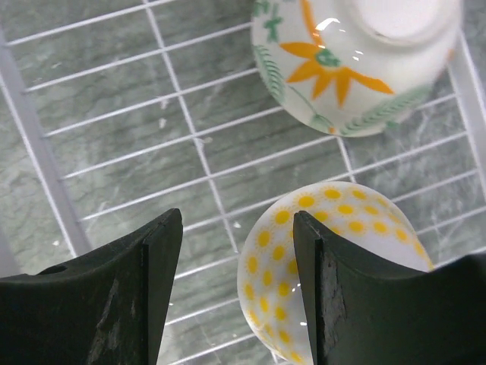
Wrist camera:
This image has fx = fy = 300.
**So is the rack located at column 38, row 151 left of the fingers, or right of them? Reply in plain English.**
Left!

**Along the viewing direction, how far away is the rack located at column 38, row 151? Round it. Reply in plain English.**
Depth: 0.21 meters.

